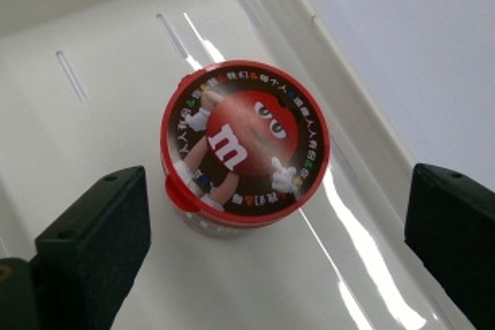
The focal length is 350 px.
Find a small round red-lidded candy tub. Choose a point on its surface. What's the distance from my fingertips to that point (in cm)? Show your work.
Where the fingertips would meet: at (276, 180), depth ≈ 11.2 cm
Small round red-lidded candy tub: at (245, 139), depth ≈ 12.9 cm
Forward = object depth - fingertip depth = 12.9 - 11.2 = 1.7 cm
Right of the fingertips ≈ -1.0 cm
Down from the fingertips ≈ -1.4 cm
Straight-line distance = sqrt(forward^2 + right^2 + down^2) = sqrt(1.7^2 + (-1.0)^2 + (-1.4)^2) = 2.4 cm
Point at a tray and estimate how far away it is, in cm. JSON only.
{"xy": [55, 50], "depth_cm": 20.4}
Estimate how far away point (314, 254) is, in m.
0.20
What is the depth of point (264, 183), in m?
0.13
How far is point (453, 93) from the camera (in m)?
0.26
